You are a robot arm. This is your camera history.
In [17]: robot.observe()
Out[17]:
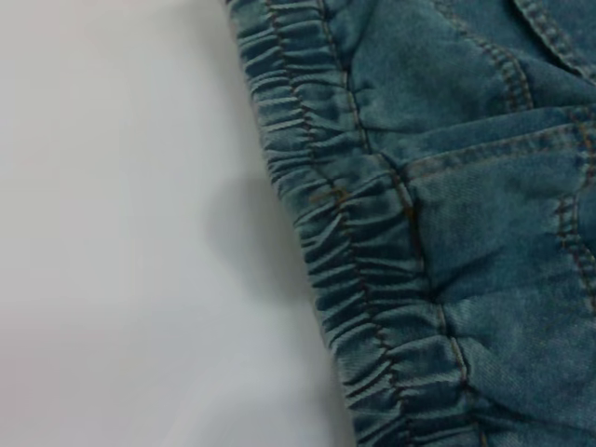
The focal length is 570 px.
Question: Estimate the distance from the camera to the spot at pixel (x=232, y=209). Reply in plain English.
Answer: The spot at pixel (x=232, y=209) appears at a camera distance of 236 mm.

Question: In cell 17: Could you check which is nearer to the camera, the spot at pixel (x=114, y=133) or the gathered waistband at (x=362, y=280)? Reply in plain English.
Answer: From the camera's viewpoint, the closer of the spot at pixel (x=114, y=133) and the gathered waistband at (x=362, y=280) is the gathered waistband at (x=362, y=280).

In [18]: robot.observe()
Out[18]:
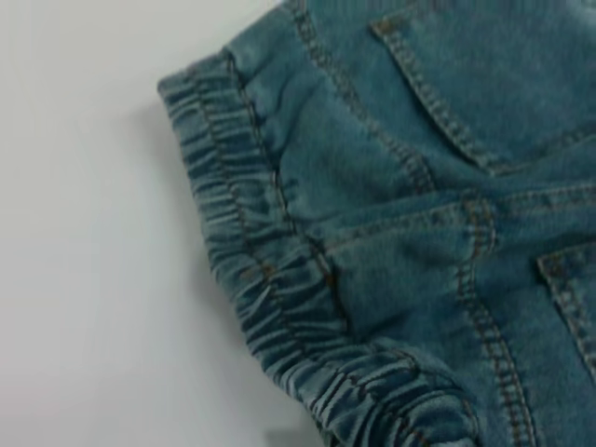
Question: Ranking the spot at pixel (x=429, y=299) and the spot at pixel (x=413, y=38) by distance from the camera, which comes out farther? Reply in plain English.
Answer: Ranking the spot at pixel (x=429, y=299) and the spot at pixel (x=413, y=38) by depth, the farther comes out as the spot at pixel (x=413, y=38).

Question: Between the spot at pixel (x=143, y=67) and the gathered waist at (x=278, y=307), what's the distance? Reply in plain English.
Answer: The vector from the spot at pixel (x=143, y=67) to the gathered waist at (x=278, y=307) has a length of 163 mm.

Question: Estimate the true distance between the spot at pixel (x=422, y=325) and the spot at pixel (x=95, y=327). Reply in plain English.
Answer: The Euclidean distance from the spot at pixel (x=422, y=325) to the spot at pixel (x=95, y=327) measures 147 mm.

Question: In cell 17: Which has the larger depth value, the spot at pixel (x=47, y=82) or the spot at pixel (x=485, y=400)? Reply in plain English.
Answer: Of the spot at pixel (x=47, y=82) and the spot at pixel (x=485, y=400), the one with the larger depth is the spot at pixel (x=47, y=82).

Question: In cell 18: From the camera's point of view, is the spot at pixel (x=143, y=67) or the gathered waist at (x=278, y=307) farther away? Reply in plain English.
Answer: Given the gathered waist at (x=278, y=307) and the spot at pixel (x=143, y=67), the farther one from the lens is the spot at pixel (x=143, y=67).

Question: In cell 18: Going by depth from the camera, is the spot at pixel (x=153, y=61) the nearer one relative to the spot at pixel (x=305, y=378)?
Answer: nope

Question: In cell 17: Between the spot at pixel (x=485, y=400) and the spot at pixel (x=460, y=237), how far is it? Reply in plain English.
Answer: The straight-line distance between the spot at pixel (x=460, y=237) and the spot at pixel (x=485, y=400) is 58 mm.

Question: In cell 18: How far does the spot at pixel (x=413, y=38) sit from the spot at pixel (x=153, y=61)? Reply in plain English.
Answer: The actual distance between the spot at pixel (x=153, y=61) and the spot at pixel (x=413, y=38) is close to 146 mm.

